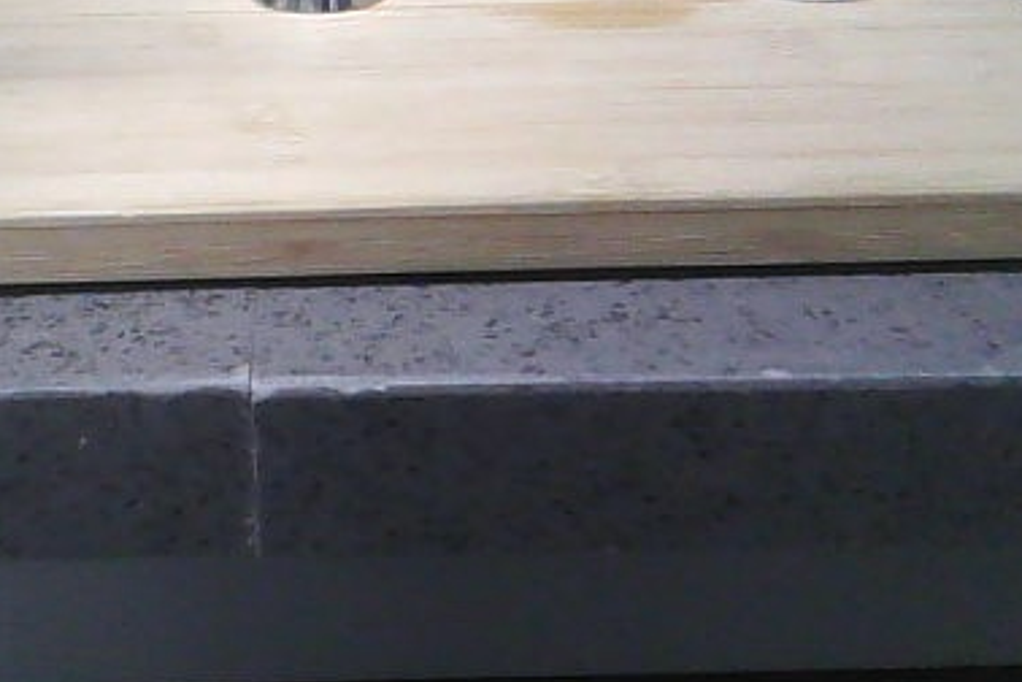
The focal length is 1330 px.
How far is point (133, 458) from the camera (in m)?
0.249
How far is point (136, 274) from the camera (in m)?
0.270
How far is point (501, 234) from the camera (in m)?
0.269
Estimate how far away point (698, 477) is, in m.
0.250
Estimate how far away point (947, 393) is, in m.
0.244
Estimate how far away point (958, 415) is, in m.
0.245
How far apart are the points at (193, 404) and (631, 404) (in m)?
0.080
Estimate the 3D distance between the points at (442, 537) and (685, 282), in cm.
7.2
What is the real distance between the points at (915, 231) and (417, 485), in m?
0.115
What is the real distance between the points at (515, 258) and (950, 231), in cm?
8.9
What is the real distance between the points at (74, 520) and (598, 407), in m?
0.101
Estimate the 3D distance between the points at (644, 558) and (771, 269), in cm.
6.8
